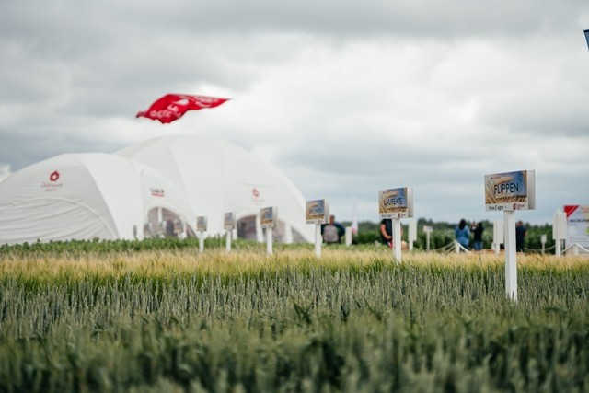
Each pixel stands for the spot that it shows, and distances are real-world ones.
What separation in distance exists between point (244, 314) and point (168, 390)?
2.59m

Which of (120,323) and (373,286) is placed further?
(373,286)

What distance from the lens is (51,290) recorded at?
695 centimetres

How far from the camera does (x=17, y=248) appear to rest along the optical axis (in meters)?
15.3

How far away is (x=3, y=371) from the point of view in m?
3.14

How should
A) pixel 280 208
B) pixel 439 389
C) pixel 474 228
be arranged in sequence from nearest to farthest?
pixel 439 389 → pixel 474 228 → pixel 280 208

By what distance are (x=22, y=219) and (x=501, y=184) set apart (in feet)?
76.0

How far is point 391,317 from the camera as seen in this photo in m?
3.67

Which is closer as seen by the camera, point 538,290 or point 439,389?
point 439,389

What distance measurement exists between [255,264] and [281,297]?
84.5 inches

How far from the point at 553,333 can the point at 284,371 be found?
1.71 metres

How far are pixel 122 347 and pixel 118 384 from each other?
0.39 meters

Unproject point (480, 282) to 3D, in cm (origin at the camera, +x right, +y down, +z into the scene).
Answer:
(226, 104, 744)

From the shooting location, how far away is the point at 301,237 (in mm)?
34625

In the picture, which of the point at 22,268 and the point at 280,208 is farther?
the point at 280,208

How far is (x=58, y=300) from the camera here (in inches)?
236

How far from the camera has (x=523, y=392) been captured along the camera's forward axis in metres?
2.98

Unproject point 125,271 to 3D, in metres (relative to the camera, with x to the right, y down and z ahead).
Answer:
(-2.06, 0.92, 7.48)

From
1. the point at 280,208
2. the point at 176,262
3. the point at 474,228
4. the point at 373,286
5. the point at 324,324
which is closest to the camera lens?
the point at 324,324

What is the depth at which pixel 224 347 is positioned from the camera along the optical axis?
3.22 metres

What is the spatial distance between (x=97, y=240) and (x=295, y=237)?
54.2 ft

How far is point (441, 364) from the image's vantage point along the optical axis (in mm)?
2959

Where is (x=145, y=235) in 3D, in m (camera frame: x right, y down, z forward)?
(-6.43, 1.67, 26.58)
